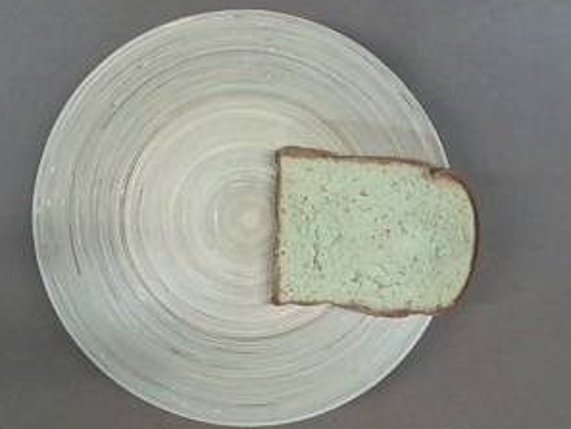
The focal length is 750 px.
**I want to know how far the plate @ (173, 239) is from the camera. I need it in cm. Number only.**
56.4

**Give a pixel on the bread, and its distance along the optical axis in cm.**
(373, 231), 52.4 cm

